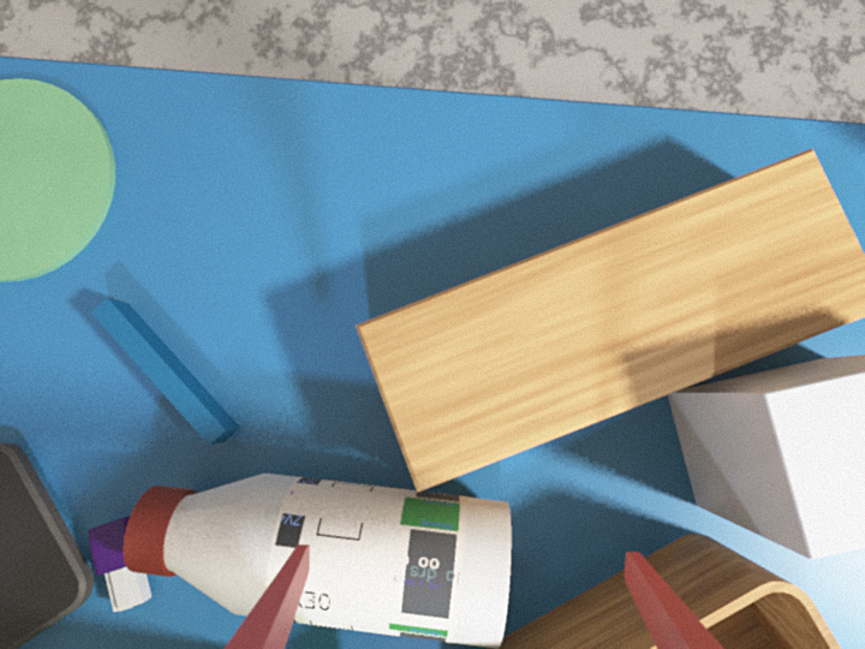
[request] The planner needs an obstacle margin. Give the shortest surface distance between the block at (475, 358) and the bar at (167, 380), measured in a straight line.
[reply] ~6 cm
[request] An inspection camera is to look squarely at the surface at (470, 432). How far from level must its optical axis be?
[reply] ~90 deg
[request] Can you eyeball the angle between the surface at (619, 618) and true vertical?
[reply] ~0 deg
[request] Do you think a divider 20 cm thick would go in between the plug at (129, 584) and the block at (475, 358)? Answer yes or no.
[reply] no
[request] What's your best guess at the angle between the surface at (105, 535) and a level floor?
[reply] ~5 deg
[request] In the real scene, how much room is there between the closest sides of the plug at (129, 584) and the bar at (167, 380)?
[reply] ~4 cm
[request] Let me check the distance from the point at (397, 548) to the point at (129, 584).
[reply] ~11 cm
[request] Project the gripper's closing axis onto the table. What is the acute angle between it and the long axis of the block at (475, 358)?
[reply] ~22 deg
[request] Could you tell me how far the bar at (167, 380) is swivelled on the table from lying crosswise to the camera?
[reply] ~46 deg
